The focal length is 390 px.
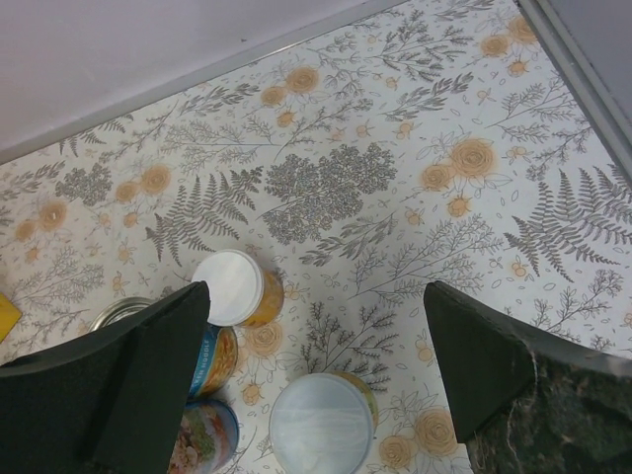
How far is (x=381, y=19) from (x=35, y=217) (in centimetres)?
50.5

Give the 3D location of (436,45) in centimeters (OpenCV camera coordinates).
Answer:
(13.6, -22.7, 44.4)

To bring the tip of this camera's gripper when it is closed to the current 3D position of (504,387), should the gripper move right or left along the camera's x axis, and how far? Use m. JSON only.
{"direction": "right", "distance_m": 0.043}

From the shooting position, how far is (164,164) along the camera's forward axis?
47.4 centimetres

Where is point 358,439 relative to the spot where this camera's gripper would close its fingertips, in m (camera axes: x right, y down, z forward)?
(0.028, 0.120, 0.118)

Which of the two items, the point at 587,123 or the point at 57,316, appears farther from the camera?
the point at 57,316

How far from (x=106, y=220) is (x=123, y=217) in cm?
2.5

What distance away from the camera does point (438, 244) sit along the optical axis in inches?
14.94

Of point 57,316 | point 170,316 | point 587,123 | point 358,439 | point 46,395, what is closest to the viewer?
point 46,395

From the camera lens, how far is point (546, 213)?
0.367 metres

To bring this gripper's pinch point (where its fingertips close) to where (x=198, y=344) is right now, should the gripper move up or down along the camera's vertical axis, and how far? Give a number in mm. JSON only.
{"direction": "down", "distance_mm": 18}

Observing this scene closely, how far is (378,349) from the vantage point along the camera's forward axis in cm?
36.3

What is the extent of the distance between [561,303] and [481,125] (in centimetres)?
19.4

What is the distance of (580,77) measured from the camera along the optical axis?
40.3cm

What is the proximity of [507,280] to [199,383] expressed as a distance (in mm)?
290

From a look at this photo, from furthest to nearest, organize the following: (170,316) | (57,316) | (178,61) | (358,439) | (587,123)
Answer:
(178,61) > (57,316) > (587,123) > (358,439) > (170,316)

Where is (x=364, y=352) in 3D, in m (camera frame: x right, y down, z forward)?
(0.043, 0.104, 0.365)

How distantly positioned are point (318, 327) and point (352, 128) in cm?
22.1

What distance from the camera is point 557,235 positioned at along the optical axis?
1.179 feet

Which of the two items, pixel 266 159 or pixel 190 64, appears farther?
pixel 190 64

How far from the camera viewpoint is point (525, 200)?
14.73 inches

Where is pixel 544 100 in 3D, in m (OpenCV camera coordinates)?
(0.235, -0.147, 0.399)

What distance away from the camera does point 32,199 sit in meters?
0.502

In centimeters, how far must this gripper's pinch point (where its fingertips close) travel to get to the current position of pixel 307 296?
24.5

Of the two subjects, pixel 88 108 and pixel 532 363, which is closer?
pixel 532 363

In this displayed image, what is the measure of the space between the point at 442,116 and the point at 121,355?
411mm

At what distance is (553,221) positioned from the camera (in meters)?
0.364
